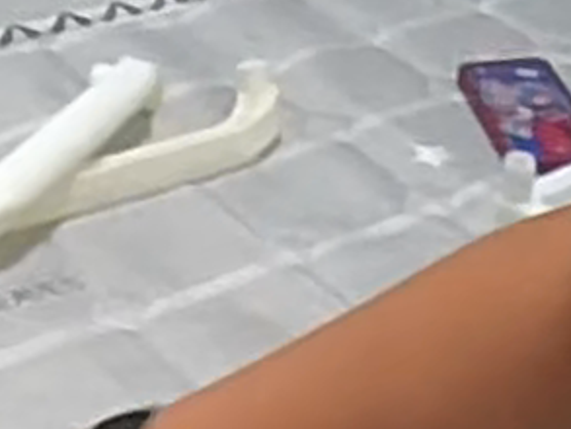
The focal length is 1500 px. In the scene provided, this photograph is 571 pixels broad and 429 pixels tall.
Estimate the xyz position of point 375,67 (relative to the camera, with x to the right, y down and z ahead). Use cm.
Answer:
(7.1, -11.7, 119.6)

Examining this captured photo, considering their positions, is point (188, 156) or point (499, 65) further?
point (499, 65)

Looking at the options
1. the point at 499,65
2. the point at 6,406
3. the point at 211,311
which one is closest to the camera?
the point at 6,406

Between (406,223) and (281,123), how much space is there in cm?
15.6

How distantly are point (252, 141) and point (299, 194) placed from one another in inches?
2.37

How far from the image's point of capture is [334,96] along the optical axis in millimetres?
1158

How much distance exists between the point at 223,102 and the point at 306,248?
0.197m

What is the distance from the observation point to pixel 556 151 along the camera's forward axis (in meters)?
1.069

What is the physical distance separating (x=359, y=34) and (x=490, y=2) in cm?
13.3

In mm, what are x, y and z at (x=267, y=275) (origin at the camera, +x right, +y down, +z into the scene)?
(-10, 38, 957)

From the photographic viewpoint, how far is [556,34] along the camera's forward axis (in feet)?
4.133

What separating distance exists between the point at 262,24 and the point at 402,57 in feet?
0.408

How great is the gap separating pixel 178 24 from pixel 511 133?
308mm

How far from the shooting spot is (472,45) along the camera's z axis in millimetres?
1239

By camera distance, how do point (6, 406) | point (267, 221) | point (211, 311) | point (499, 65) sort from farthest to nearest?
point (499, 65) → point (267, 221) → point (211, 311) → point (6, 406)

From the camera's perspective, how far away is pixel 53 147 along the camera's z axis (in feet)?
3.364

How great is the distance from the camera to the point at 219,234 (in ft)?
3.265

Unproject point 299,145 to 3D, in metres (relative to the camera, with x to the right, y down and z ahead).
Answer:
(0.010, -0.050, 1.096)

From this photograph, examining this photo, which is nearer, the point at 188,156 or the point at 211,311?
the point at 211,311

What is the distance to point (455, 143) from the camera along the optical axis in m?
1.094

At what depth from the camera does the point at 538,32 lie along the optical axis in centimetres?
125.8

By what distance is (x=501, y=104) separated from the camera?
45.19 inches
